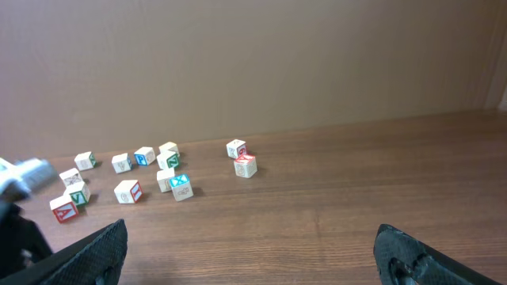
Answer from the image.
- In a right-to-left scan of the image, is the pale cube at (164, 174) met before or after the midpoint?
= after
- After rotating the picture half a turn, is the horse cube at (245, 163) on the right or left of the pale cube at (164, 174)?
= left
